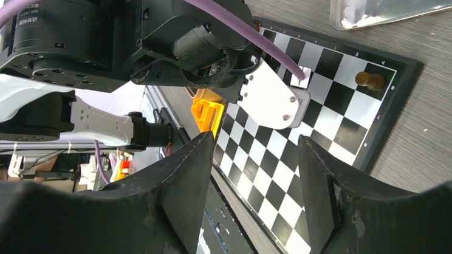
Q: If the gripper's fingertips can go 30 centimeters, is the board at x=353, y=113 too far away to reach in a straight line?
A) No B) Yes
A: A) No
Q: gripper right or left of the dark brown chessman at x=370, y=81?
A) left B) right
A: A) left
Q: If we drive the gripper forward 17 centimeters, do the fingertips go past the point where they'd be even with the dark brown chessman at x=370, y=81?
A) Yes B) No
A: A) Yes
